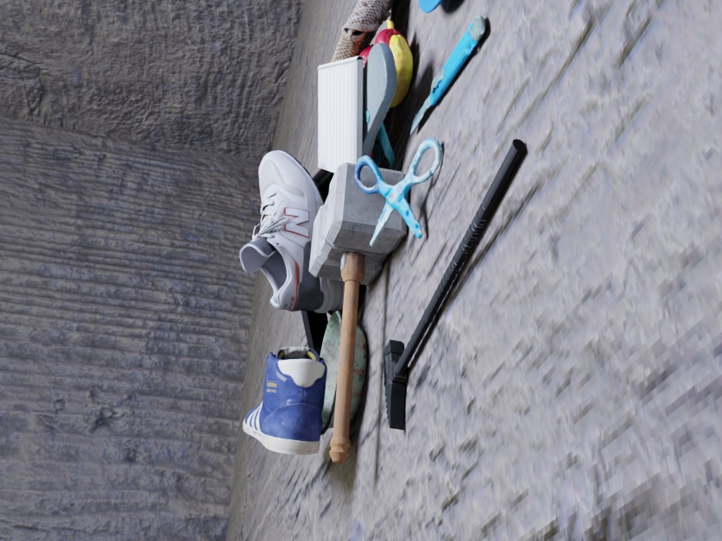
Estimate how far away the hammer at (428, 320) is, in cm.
67.4
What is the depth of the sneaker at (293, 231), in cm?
103.9
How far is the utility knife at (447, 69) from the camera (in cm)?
79.3
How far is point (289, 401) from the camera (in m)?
0.981
